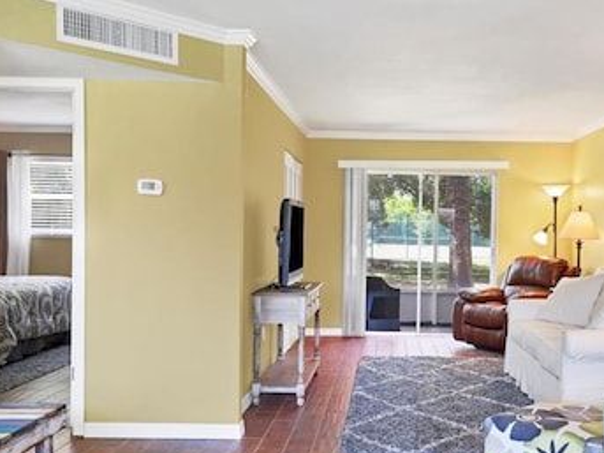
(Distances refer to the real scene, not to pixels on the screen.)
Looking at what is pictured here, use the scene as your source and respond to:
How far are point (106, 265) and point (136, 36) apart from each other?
1.36 metres

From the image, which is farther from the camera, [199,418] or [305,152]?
[305,152]

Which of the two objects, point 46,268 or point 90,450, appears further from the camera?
point 46,268

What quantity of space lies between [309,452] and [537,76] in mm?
3052

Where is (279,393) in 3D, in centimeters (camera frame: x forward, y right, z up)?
(454, -16, -128)

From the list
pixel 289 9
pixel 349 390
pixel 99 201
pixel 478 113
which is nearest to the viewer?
pixel 289 9

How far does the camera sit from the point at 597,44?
339 cm

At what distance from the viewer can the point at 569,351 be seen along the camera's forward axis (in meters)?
3.44

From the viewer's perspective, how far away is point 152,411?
3.74 metres

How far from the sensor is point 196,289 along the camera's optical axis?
3699mm

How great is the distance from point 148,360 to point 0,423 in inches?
49.5

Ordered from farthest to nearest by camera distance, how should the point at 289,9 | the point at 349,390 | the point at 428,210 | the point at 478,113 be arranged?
the point at 428,210
the point at 478,113
the point at 349,390
the point at 289,9

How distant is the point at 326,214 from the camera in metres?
7.01

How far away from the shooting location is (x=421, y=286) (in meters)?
6.97

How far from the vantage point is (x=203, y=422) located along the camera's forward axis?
3702 mm

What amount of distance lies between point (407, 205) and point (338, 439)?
3862 millimetres

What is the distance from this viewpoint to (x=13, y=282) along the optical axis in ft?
19.8

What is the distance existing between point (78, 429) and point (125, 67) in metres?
2.18

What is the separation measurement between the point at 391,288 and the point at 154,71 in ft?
14.2

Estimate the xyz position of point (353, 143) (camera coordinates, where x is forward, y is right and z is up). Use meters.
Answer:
(6.96, 0.62, 0.98)

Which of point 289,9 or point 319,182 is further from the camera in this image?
point 319,182

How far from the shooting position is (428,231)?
6.90 metres

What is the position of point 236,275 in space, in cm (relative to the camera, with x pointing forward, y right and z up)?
(367, -38, -30)
